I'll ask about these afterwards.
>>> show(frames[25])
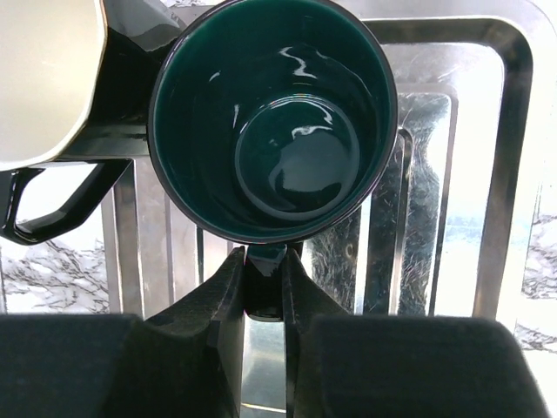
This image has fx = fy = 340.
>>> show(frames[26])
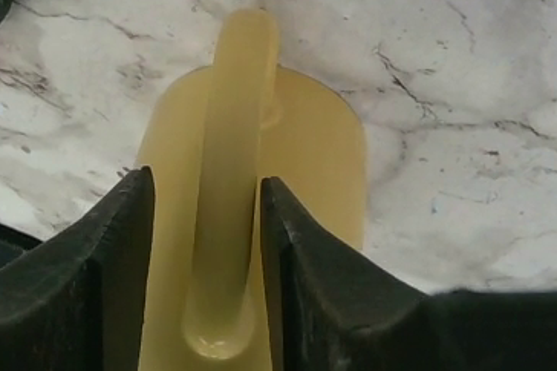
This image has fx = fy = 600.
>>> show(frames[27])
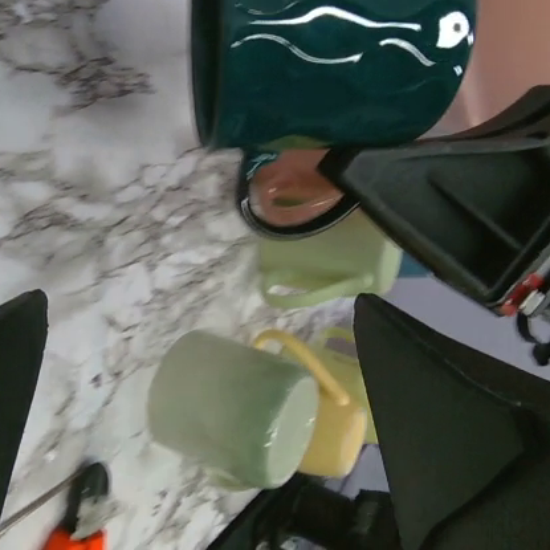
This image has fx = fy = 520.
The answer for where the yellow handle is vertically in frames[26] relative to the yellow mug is down.
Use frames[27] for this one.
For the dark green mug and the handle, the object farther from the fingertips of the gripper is the handle.
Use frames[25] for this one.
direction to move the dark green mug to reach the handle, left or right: left
